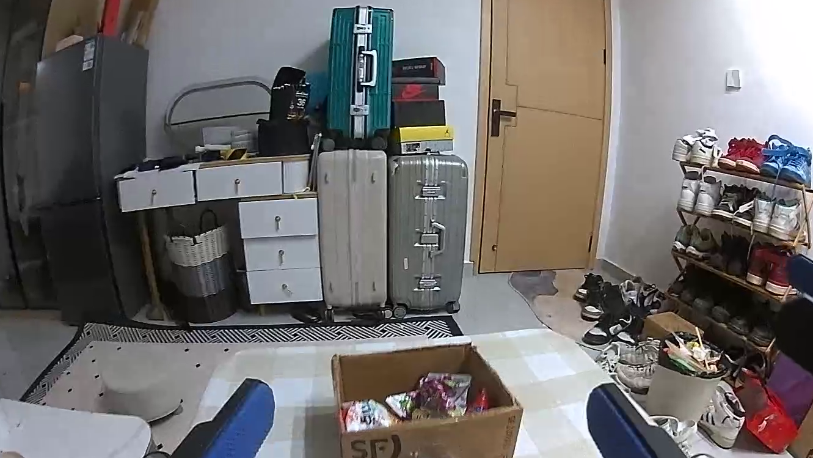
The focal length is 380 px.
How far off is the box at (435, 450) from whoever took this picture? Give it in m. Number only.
0.42

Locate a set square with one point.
not found

